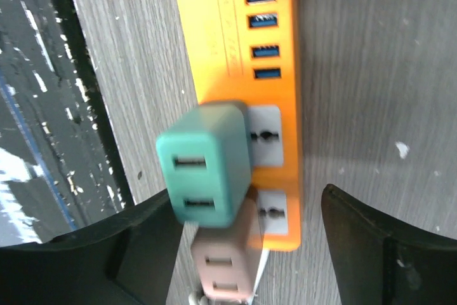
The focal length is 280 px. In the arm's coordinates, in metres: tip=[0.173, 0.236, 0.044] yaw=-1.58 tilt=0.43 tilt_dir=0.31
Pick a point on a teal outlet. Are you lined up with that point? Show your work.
Teal outlet: at (204, 144)
Spot straight below the gripper: (252, 189)
Error right in the image ~ -0.009 m
Error up in the image ~ 0.045 m
Image right, in the arm's axes = (cos(yaw), sin(yaw)) = (cos(-1.58), sin(-1.58)) = (-0.009, -1.000)
Image up, in the arm's axes = (-sin(yaw), cos(yaw)) = (1.000, -0.009)
Move = error right * image right + error up * image up = -0.009 * (-0.009, -1.000) + 0.045 * (1.000, -0.009) = (0.045, 0.009) m
Goal = tip + move = (0.173, 0.236) + (0.045, 0.009) = (0.218, 0.245) m
Length of the move = sqrt(0.045**2 + 0.009**2) = 0.046 m
Lined up (within 0.02 m)? 0.046 >= 0.02, so no
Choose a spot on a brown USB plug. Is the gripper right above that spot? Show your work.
Brown USB plug: at (226, 248)
Spot straight below the gripper: (252, 189)
Error right in the image ~ -0.006 m
Error up in the image ~ -0.006 m
Image right, in the arm's axes = (cos(yaw), sin(yaw)) = (cos(-1.58), sin(-1.58)) = (-0.009, -1.000)
Image up, in the arm's axes = (-sin(yaw), cos(yaw)) = (1.000, -0.009)
Move = error right * image right + error up * image up = -0.006 * (-0.009, -1.000) + (-0.006) * (1.000, -0.009) = (-0.006, 0.006) m
Goal = tip + move = (0.173, 0.236) + (-0.006, 0.006) = (0.167, 0.242) m
Length of the move = sqrt((-0.006)**2 + 0.006**2) = 0.008 m
Lined up (within 0.02 m)? 0.008 < 0.02, so yes
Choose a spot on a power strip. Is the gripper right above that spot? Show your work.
Power strip: at (240, 32)
Spot straight below the gripper: (252, 189)
Error right in the image ~ -0.005 m
Error up in the image ~ 0.078 m
Image right, in the arm's axes = (cos(yaw), sin(yaw)) = (cos(-1.58), sin(-1.58)) = (-0.009, -1.000)
Image up, in the arm's axes = (-sin(yaw), cos(yaw)) = (1.000, -0.009)
Move = error right * image right + error up * image up = -0.005 * (-0.009, -1.000) + 0.078 * (1.000, -0.009) = (0.078, 0.004) m
Goal = tip + move = (0.173, 0.236) + (0.078, 0.004) = (0.251, 0.240) m
Length of the move = sqrt(0.078**2 + 0.004**2) = 0.078 m
Lined up (within 0.02 m)? 0.078 >= 0.02, so no
